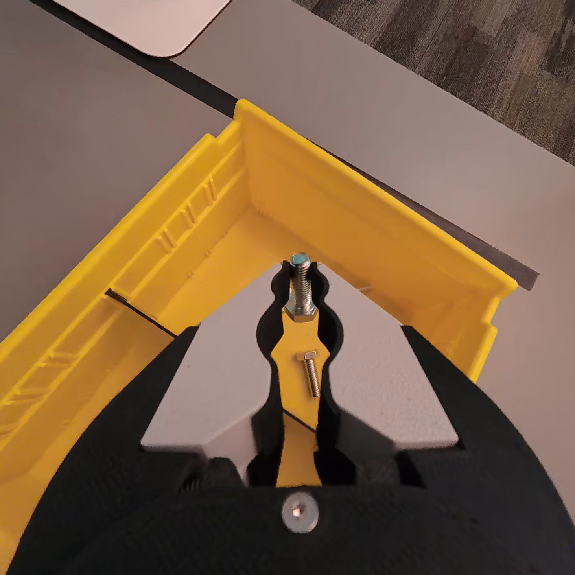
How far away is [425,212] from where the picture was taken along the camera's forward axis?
0.318 metres

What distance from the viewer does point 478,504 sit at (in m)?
0.052

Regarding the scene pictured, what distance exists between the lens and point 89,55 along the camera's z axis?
1.064ft

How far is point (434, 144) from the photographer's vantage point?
13.40 inches

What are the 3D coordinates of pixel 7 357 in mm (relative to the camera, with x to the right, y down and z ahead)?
(-131, 33, 158)

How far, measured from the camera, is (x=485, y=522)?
4.9 centimetres

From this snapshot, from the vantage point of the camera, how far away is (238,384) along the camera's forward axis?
7.7 centimetres

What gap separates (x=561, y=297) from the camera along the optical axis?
12.12 inches

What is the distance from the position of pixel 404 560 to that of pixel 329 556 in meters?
0.011

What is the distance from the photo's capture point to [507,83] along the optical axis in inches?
53.50

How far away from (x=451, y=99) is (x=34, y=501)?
523mm

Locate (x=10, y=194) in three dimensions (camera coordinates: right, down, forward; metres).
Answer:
(-0.230, -0.078, 0.282)

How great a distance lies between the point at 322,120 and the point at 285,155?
0.492ft

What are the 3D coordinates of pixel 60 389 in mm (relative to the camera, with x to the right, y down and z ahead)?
(-139, 63, 206)

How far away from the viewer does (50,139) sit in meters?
0.298
